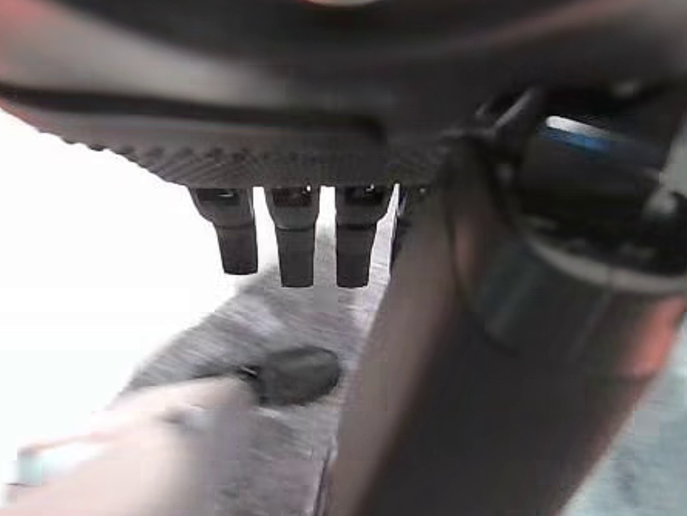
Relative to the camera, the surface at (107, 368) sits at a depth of 20.6 inches.
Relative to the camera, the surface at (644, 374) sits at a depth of 2.4 inches.
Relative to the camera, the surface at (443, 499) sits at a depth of 2.9 inches.
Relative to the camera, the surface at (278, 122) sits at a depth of 2.5 inches.
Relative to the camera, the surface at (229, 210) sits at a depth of 5.3 inches.
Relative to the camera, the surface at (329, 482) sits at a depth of 3.7 inches.
